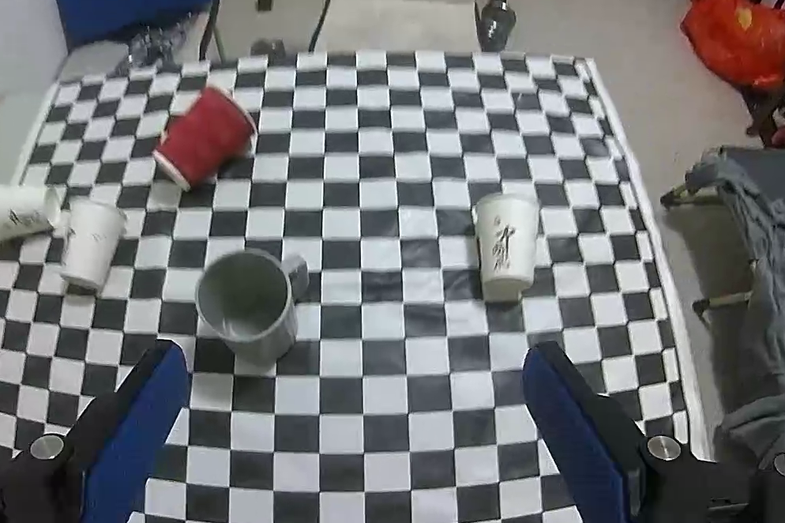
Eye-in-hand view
1. Next: overall length of the white paper cup located at x=508, y=218. A rough figure will do.
0.12 m
2. the white paper cup located at x=508, y=218, width
A rough figure will do.
0.06 m
3. Which is farther from the spot the photo was taken from, the red paper cup located at x=214, y=133 or the smooth grey plastic cup located at x=245, y=297?
the red paper cup
4. Roughly how long would you say the red paper cup located at x=214, y=133 is? A rough figure will do.
0.12 m
5. Please estimate how far the white paper cup located at x=508, y=218 lies from the smooth grey plastic cup located at x=245, y=297. A rough figure will do.
0.28 m
